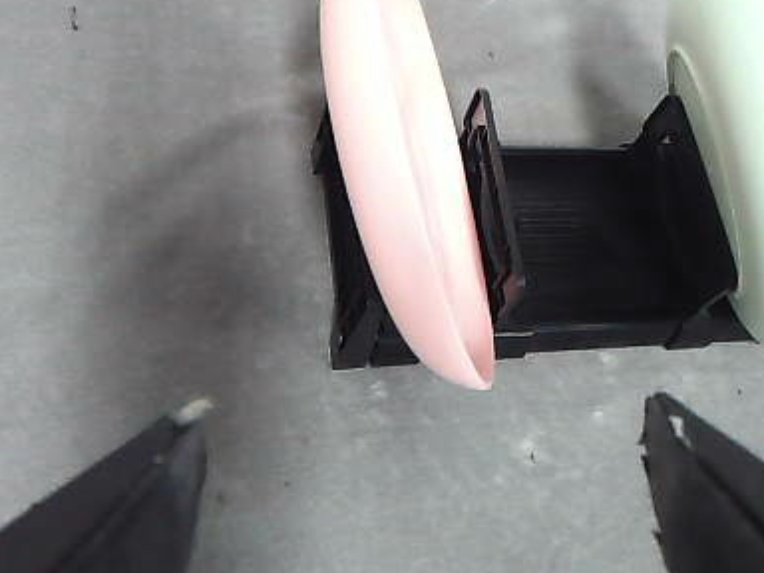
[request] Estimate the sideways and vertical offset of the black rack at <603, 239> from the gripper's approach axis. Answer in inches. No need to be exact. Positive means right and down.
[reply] [4, 5]
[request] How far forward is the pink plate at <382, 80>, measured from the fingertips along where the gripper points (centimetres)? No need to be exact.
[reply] 18
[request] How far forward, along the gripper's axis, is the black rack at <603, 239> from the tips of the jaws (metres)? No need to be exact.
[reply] 0.35
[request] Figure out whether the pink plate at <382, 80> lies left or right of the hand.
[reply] left
